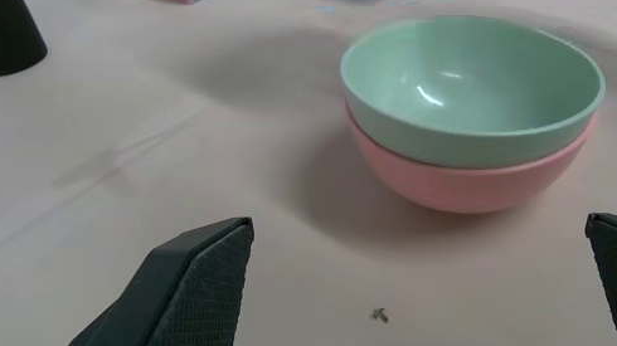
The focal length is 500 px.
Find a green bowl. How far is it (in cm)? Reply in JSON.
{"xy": [464, 92], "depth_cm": 33.6}
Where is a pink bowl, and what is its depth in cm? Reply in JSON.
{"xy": [455, 190], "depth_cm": 24.4}
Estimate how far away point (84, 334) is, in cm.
6.3
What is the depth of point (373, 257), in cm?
26.4
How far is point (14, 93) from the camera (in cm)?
44.2
